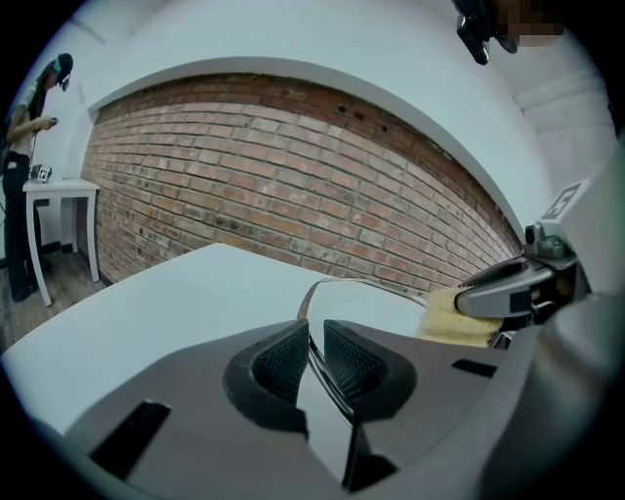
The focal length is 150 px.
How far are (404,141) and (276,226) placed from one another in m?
0.65

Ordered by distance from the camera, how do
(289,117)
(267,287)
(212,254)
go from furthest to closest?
(289,117) > (212,254) > (267,287)

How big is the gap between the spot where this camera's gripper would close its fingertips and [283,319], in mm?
128

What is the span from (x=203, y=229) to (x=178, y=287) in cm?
43.9

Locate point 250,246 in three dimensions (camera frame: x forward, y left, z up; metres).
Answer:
(0.542, 0.245, 0.008)

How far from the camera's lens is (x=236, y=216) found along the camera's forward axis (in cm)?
51.6

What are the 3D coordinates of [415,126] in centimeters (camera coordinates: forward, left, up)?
(43.0, -41.7, 50.4)

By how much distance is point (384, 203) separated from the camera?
1.775 ft

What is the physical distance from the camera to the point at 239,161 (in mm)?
476

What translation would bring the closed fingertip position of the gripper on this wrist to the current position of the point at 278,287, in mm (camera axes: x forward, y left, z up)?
(188, 82, -28)

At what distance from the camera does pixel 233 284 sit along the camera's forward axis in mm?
250

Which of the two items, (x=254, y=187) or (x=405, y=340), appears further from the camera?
(x=254, y=187)

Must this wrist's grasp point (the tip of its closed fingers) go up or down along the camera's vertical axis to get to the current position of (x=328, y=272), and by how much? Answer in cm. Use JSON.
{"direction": "down", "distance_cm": 4.4}

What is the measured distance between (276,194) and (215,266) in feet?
1.10

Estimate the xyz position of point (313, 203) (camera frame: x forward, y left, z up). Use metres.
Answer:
(0.526, 0.001, 0.165)

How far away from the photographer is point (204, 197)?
0.49 meters

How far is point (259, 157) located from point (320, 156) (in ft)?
0.75

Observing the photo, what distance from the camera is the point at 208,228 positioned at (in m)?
0.52

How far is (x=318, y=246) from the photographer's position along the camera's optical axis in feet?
1.83

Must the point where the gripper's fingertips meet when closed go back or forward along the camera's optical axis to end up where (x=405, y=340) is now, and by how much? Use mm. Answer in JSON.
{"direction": "back", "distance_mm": 47}

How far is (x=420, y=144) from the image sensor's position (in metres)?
0.49

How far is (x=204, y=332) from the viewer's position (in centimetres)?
13.4

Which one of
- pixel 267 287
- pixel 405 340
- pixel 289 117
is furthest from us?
pixel 289 117

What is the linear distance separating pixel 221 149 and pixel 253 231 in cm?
35.9

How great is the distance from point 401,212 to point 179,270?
72.4 centimetres

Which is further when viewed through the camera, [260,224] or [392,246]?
[392,246]
